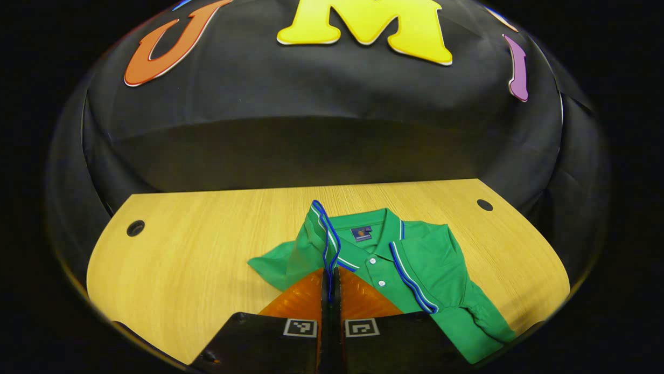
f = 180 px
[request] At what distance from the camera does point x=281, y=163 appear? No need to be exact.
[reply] Approximately 298 millimetres.
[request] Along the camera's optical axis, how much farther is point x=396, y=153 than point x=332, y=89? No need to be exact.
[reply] Approximately 105 millimetres.
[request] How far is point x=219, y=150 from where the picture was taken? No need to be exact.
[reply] Approximately 251 millimetres.
